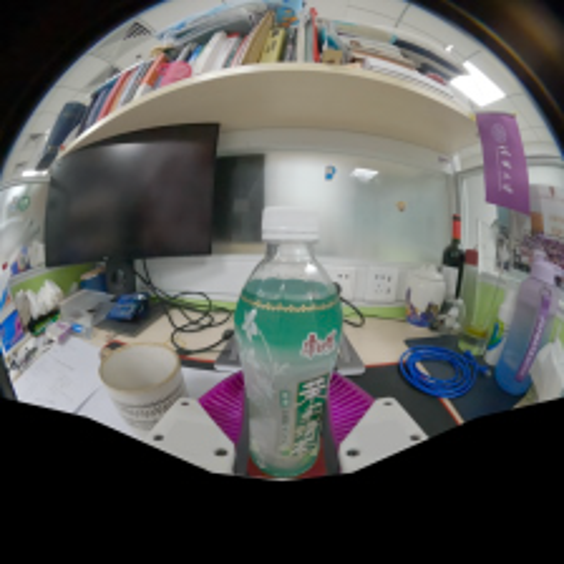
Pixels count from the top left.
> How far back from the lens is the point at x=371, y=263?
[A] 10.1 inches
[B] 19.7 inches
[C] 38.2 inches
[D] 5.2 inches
[B] 19.7 inches
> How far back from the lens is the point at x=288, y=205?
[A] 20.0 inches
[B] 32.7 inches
[A] 20.0 inches
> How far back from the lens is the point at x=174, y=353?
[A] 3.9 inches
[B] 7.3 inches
[B] 7.3 inches
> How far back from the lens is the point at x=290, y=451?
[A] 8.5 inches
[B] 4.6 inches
[B] 4.6 inches
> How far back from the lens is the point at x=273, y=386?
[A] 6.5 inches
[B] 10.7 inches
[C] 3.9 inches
[C] 3.9 inches
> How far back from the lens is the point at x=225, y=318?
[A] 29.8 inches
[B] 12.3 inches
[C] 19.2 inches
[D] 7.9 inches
[C] 19.2 inches
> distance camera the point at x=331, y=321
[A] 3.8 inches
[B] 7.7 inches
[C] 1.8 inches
[A] 3.8 inches
